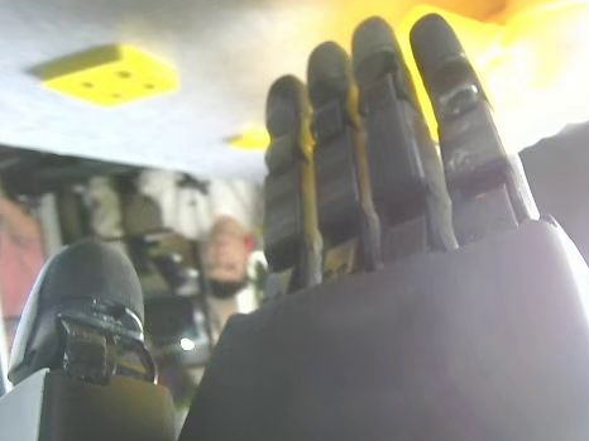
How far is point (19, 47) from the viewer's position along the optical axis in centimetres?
16.0

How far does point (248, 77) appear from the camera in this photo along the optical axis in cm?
22.9

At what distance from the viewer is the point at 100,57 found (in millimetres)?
174

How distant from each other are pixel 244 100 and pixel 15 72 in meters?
0.12

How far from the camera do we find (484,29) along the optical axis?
165mm

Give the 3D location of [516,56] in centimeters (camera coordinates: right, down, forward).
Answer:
(9.2, -6.8, 16.4)

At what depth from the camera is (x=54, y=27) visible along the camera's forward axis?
0.15 metres

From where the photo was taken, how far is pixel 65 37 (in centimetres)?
16.0

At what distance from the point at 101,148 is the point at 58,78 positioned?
0.13 m

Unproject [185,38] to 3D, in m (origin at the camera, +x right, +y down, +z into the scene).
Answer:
(-0.045, -0.076, 0.176)

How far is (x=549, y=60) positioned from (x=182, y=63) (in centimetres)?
15.9

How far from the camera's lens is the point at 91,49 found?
17.2 centimetres

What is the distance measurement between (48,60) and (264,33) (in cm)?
8.8

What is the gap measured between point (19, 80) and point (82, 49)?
0.123 ft

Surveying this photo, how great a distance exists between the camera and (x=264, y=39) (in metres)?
0.19

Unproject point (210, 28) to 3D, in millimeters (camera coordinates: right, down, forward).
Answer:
(-34, -78, 172)

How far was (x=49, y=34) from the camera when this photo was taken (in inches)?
6.16
